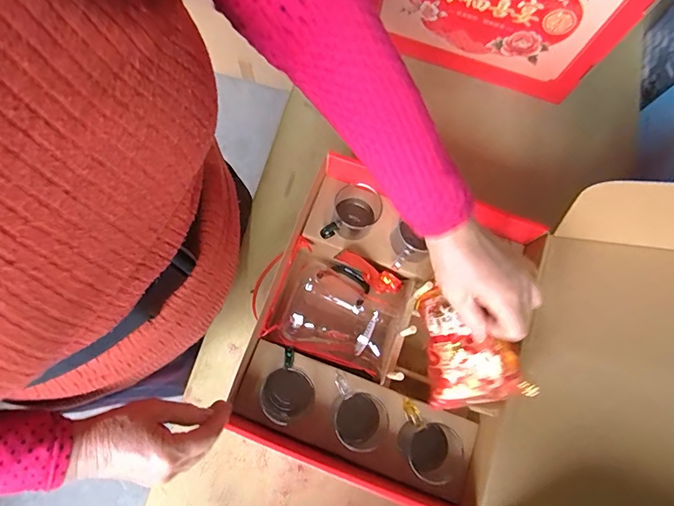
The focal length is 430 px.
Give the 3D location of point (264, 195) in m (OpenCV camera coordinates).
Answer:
(-0.108, -0.085, 0.627)

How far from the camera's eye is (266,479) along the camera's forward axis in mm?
531

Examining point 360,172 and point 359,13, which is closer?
point 359,13

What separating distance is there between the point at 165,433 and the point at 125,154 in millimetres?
264

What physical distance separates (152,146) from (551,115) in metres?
0.654

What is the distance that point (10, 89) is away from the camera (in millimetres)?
154

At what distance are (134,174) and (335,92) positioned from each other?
192 mm

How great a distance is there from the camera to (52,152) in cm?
17.8

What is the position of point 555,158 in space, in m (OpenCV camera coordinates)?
(0.326, -0.141, 0.674)

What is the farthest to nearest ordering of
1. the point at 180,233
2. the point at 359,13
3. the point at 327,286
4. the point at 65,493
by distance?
1. the point at 65,493
2. the point at 327,286
3. the point at 359,13
4. the point at 180,233

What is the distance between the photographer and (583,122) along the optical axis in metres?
0.684

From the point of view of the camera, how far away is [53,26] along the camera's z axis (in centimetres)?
16.0

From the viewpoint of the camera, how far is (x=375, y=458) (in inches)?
19.30

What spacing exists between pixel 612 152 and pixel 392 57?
483mm

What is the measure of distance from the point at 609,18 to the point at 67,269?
2.088ft

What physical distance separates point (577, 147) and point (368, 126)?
0.463 metres

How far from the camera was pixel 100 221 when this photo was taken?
0.209 m

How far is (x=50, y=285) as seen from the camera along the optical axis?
0.199 metres

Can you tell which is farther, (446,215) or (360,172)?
(360,172)

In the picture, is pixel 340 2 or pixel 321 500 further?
pixel 321 500

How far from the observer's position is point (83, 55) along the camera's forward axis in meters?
0.175

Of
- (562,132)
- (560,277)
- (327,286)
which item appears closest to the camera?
(560,277)

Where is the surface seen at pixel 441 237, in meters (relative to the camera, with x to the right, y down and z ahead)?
(0.093, -0.014, 0.397)
